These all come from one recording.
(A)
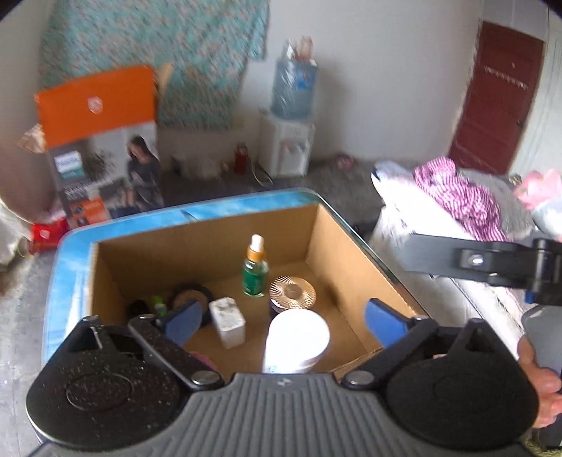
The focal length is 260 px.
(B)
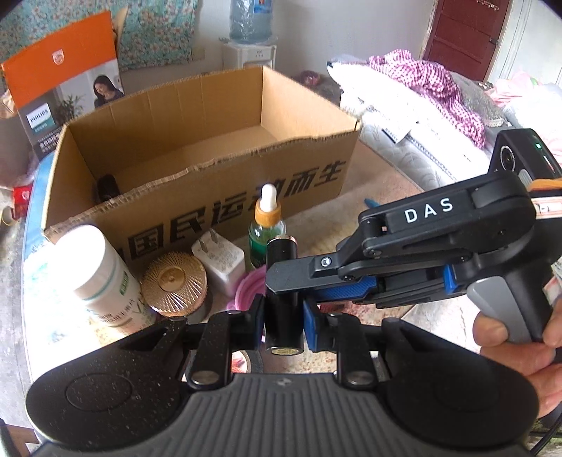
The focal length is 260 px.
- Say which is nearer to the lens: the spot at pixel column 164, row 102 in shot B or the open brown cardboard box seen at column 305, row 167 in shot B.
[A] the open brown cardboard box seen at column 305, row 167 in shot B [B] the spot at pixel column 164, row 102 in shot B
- A
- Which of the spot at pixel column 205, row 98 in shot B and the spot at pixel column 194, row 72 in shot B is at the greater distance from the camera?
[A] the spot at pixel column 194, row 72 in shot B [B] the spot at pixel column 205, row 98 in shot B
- A
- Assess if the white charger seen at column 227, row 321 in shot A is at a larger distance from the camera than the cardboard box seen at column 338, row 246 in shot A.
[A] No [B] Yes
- A
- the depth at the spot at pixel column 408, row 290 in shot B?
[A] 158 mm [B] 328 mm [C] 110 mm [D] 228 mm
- A
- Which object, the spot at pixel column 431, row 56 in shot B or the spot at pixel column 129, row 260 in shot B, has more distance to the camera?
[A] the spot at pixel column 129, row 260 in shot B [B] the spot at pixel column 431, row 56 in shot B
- B
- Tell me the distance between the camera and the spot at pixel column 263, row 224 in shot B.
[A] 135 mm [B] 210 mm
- B
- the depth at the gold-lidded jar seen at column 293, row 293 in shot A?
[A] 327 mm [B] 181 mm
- A
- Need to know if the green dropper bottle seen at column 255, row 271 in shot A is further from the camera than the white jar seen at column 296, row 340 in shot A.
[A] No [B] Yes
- B
